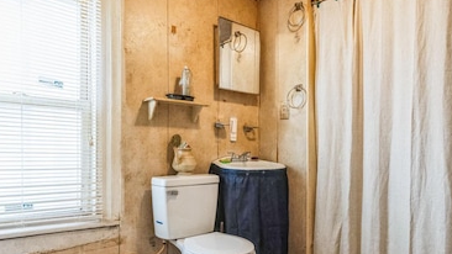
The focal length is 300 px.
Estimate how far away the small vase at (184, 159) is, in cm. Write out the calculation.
Edges: (184, 147), (184, 174)
Real span ~ 17.6 cm
Span in pixels = 174 - 147 = 27 px
Distance from the camera = focal length * real span / span in pixels = 300 * 17.6 / 27 = 195.6 cm
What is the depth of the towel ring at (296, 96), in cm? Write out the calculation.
Edges: (297, 84), (297, 109)
Real span ~ 19.6 cm
Span in pixels = 109 - 84 = 25 px
Distance from the camera = focal length * real span / span in pixels = 300 * 19.6 / 25 = 235.2 cm
